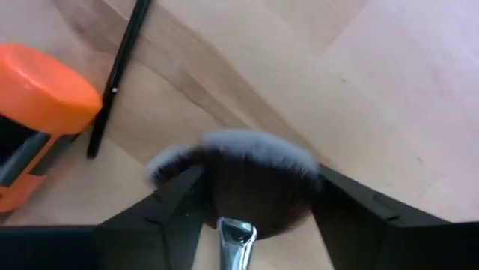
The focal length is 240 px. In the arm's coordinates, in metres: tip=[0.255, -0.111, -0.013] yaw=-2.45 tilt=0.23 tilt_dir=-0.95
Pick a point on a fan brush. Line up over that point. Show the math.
Fan brush: pixel (251, 177)
Going straight down, the gripper lands at: (261, 174)
Offset right in the picture ≈ -0.006 m
Offset up in the picture ≈ 0.004 m
Picture right, in the arm's axes = (cos(yaw), sin(yaw)) = (cos(-2.45), sin(-2.45)) = (-0.770, -0.638)
Picture up, in the arm's axes = (-sin(yaw), cos(yaw)) = (0.638, -0.770)
Move = offset right * picture right + offset up * picture up = -0.006 * (-0.770, -0.638) + 0.004 * (0.638, -0.770) = (0.007, 0.001) m
New position = tip + move = (0.255, -0.111) + (0.007, 0.001) = (0.262, -0.110) m
Length of the move = sqrt(0.007^2 + 0.001^2) = 0.007 m
Lined up before the move (within 0.02 m)? 0.007 < 0.02, so yes
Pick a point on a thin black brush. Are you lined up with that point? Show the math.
Thin black brush: pixel (116, 74)
Going straight down, the gripper lands at: (261, 174)
Offset right in the picture ≈ -0.059 m
Offset up in the picture ≈ 0.043 m
Picture right, in the arm's axes = (cos(yaw), sin(yaw)) = (cos(-2.45), sin(-2.45)) = (-0.770, -0.638)
Picture up, in the arm's axes = (-sin(yaw), cos(yaw)) = (0.638, -0.770)
Move = offset right * picture right + offset up * picture up = -0.059 * (-0.770, -0.638) + 0.043 * (0.638, -0.770) = (0.073, 0.005) m
New position = tip + move = (0.255, -0.111) + (0.073, 0.005) = (0.328, -0.106) m
Length of the move = sqrt(0.073^2 + 0.005^2) = 0.073 m
Lined up (within 0.02 m)? 0.073 >= 0.02, so no
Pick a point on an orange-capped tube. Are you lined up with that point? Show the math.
Orange-capped tube: pixel (37, 120)
Going straight down, the gripper lands at: (261, 174)
Offset right in the picture ≈ -0.072 m
Offset up in the picture ≈ 0.027 m
Picture right, in the arm's axes = (cos(yaw), sin(yaw)) = (cos(-2.45), sin(-2.45)) = (-0.770, -0.638)
Picture up, in the arm's axes = (-sin(yaw), cos(yaw)) = (0.638, -0.770)
Move = offset right * picture right + offset up * picture up = -0.072 * (-0.770, -0.638) + 0.027 * (0.638, -0.770) = (0.073, 0.025) m
New position = tip + move = (0.255, -0.111) + (0.073, 0.025) = (0.328, -0.086) m
Length of the move = sqrt(0.073^2 + 0.025^2) = 0.077 m
Lined up (within 0.02 m)? 0.077 >= 0.02, so no
